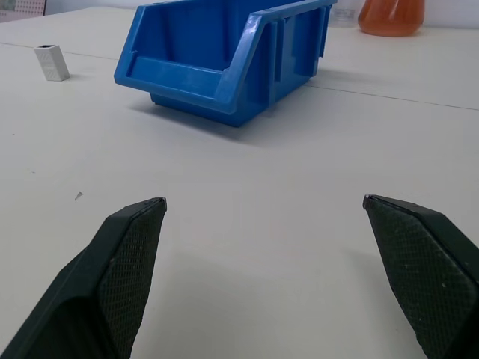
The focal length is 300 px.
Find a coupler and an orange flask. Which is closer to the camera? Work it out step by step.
Coupler: pixel (52, 62), depth ≈ 31.7 cm
Orange flask: pixel (391, 15), depth ≈ 46.4 cm
Comparison: 31.7 < 46.4
Closer to the camera: coupler
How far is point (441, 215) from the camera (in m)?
0.075
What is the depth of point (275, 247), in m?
0.135
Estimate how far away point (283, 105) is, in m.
0.266
